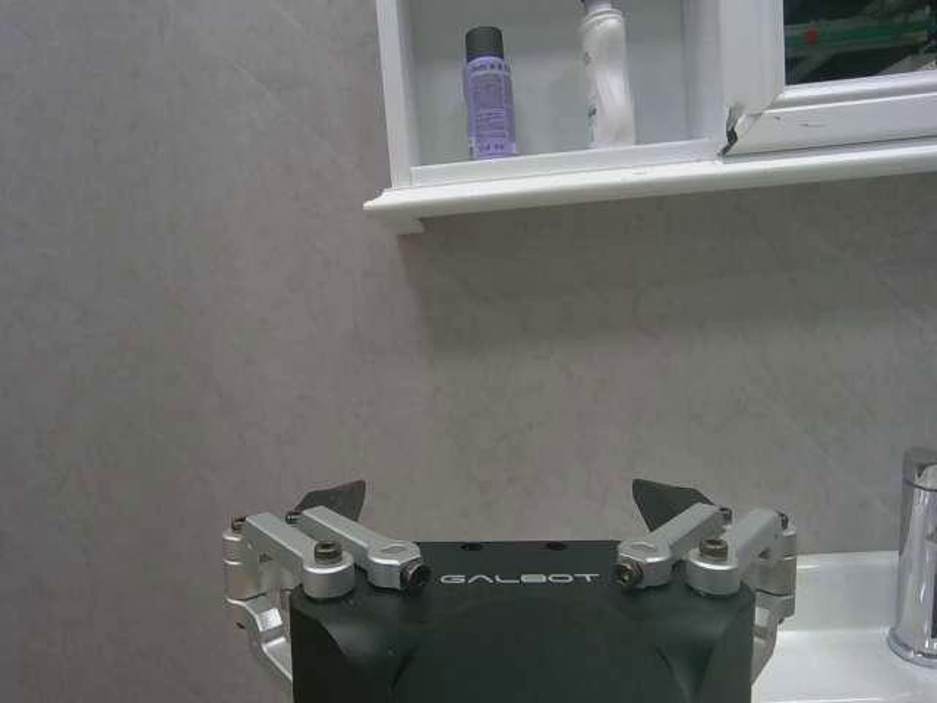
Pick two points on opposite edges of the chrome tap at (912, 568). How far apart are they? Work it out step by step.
Actual size ≈ 19.7 cm
Edge pixels: (912, 450), (912, 662)
Size in pixels = 662 - 450 = 212 px
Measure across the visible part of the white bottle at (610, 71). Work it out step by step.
Actual size ≈ 3.5 cm
Edge pixels: (585, 74), (626, 70)
Size in pixels = sqrt((626 - 585)^2 + (74 - 70)^2) = 41 px
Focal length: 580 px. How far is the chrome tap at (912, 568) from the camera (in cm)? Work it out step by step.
Depth = focal length * actual size / size in pixels = 580 * 19.7 / 212 = 53.9 cm
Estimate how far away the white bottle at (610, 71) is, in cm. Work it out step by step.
Depth = focal length * actual size / size in pixels = 580 * 3.5 / 41 = 49.5 cm
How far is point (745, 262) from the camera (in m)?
0.58
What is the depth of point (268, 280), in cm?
62.6
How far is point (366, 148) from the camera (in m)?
0.60
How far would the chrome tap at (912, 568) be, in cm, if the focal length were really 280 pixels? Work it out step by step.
Depth = focal length * actual size / size in pixels = 280 * 19.7 / 212 = 26.0 cm
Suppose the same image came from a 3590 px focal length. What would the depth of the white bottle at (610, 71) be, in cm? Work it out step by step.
Depth = focal length * actual size / size in pixels = 3590 * 3.5 / 41 = 306.5 cm
